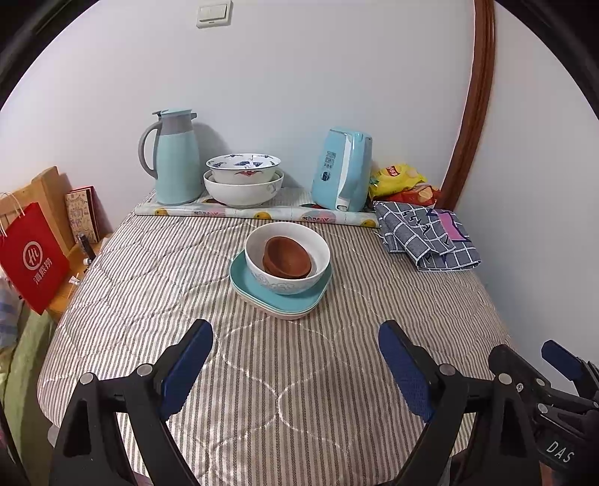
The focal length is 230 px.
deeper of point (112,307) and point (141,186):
point (141,186)
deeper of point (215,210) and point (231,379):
point (215,210)
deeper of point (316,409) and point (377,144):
point (377,144)
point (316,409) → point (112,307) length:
13.6 in
